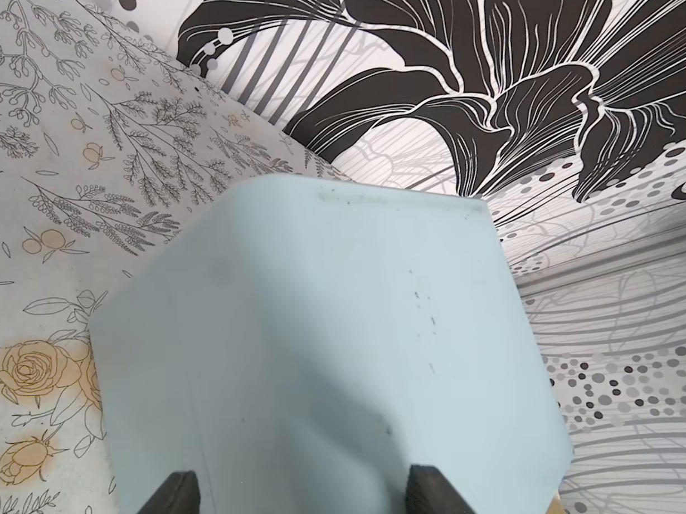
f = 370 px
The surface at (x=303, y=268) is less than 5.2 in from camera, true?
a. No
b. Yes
b. Yes
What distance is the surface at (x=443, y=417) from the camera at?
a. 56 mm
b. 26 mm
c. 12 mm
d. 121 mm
d. 121 mm
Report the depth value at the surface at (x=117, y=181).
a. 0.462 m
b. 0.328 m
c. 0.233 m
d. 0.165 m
c. 0.233 m
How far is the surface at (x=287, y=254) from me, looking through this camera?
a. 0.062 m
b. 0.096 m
b. 0.096 m
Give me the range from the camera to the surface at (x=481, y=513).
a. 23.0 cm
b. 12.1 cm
b. 12.1 cm
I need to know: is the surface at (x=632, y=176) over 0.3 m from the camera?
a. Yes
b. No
a. Yes
